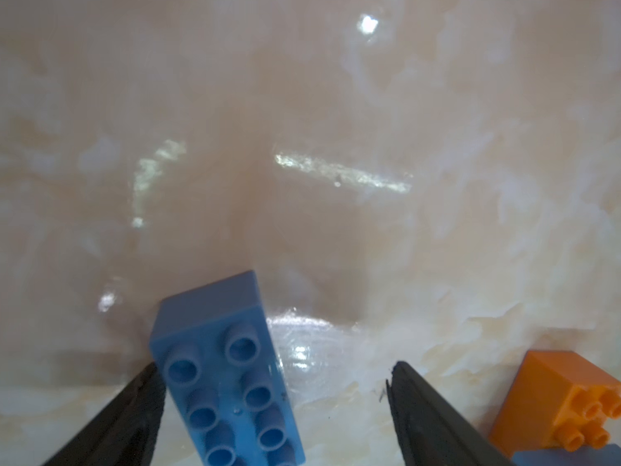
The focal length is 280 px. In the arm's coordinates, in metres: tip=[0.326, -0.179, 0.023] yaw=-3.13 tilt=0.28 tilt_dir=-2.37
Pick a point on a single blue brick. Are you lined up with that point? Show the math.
Single blue brick: pixel (227, 383)
Spot straight below the gripper: (281, 374)
Gap right in the image: about -0.018 m
Gap up in the image: about 0.010 m (measured parallel to the ground, though from here the point appears below the landing spot)
Image right, in the arm's axes = (cos(yaw), sin(yaw)) = (cos(-3.13), sin(-3.13)) = (-1.000, -0.012)
Image up, in the arm's axes = (-sin(yaw), cos(yaw)) = (0.012, -1.000)
Move = gap right * image right + gap up * image up = -0.018 * (-1.000, -0.012) + 0.010 * (0.012, -1.000) = (0.018, -0.010) m
Target = tip + move = (0.326, -0.179) + (0.018, -0.010) = (0.344, -0.189) m
Length of the move = sqrt(0.018^2 + (-0.010)^2) = 0.021 m
Lined up (within 0.02 m)? 0.021 >= 0.02, so no
